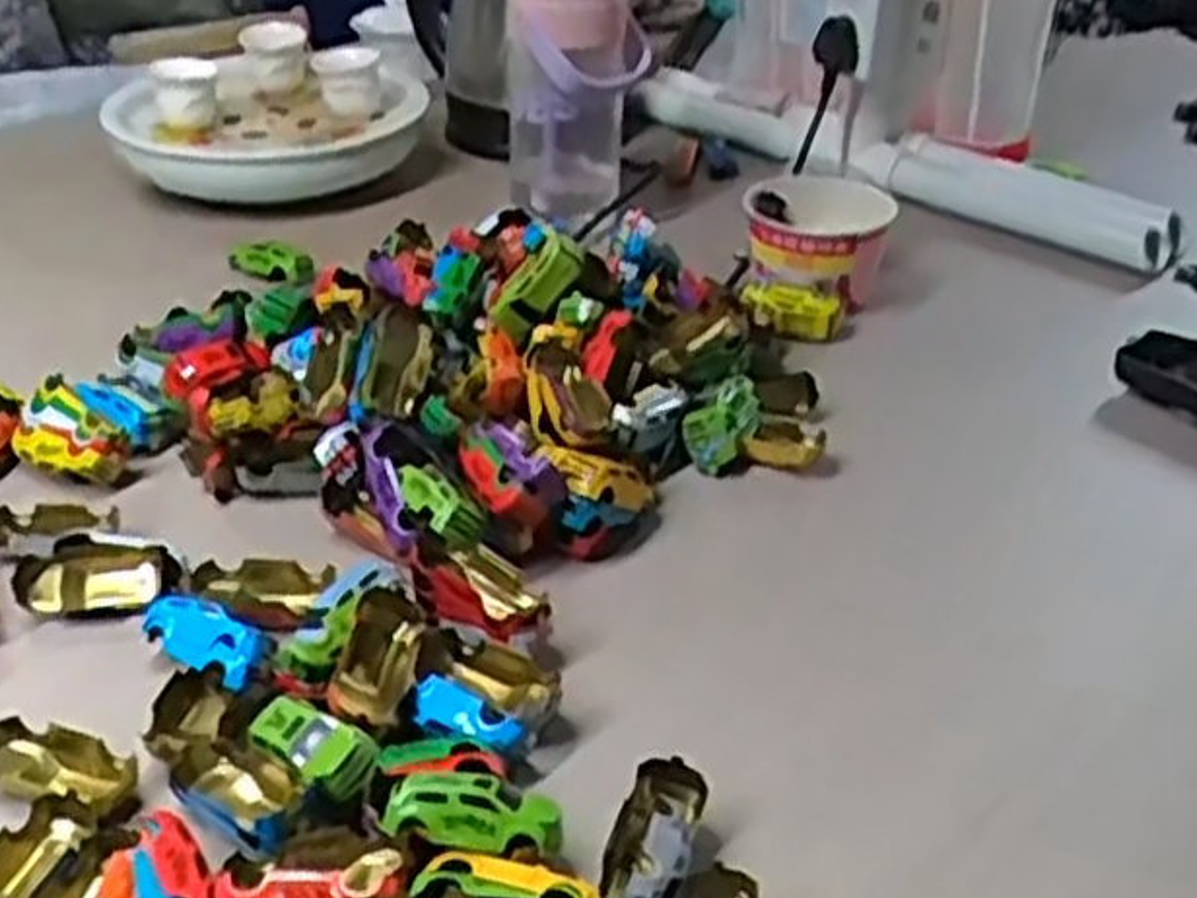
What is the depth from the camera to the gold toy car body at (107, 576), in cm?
62.1
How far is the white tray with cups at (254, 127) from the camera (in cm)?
101.9
